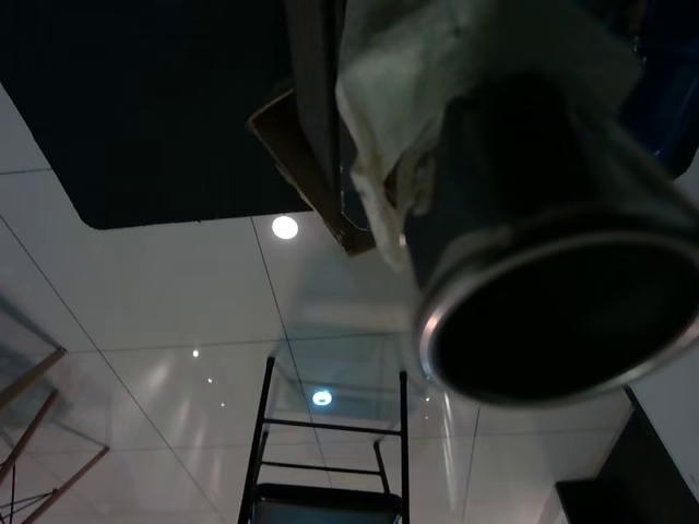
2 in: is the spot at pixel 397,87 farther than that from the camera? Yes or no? Yes.
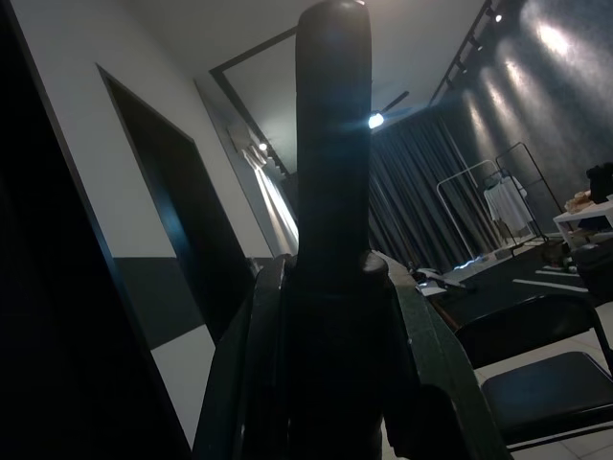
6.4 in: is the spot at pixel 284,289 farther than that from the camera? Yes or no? No.
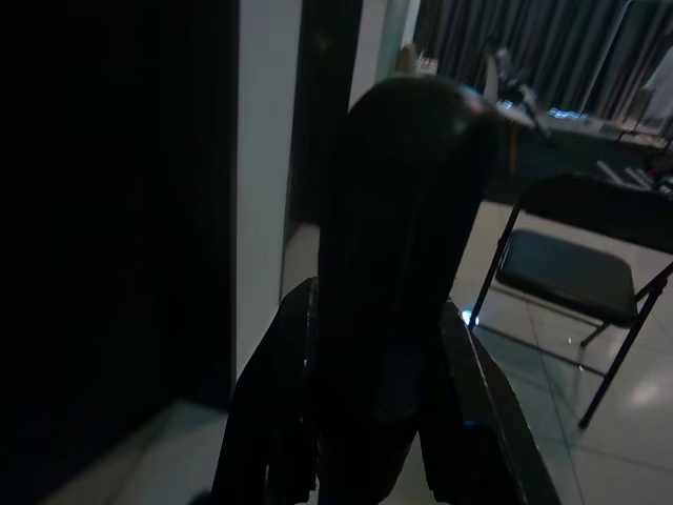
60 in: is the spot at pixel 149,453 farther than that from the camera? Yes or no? No.
